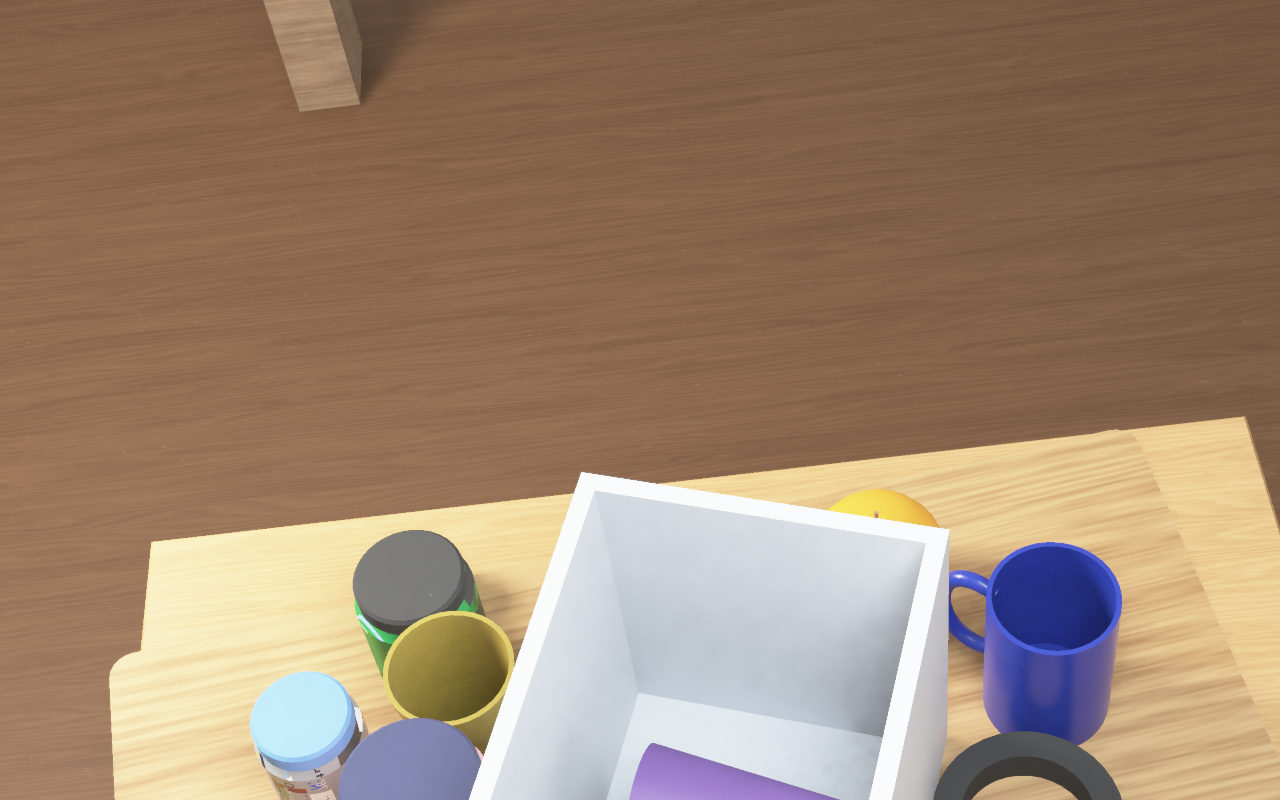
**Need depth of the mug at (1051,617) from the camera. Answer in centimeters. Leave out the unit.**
126

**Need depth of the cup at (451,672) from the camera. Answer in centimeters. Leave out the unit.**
126

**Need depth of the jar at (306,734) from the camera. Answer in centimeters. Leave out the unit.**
120

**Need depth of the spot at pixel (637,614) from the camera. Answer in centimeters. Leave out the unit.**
122

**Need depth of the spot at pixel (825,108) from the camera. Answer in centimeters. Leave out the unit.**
275

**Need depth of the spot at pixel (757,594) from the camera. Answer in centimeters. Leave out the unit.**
117

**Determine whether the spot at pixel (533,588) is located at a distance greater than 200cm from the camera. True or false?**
False.

